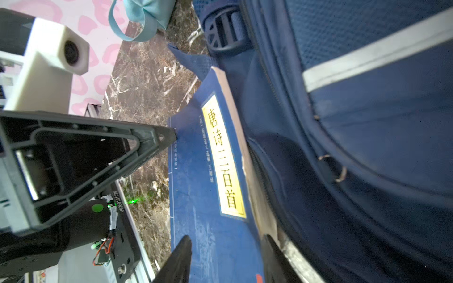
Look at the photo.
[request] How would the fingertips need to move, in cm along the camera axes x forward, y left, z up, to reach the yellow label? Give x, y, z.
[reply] [3.7, -0.5, 0.9]
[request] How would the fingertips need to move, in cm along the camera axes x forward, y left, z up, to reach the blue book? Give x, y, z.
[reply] [5.5, 1.2, -1.4]
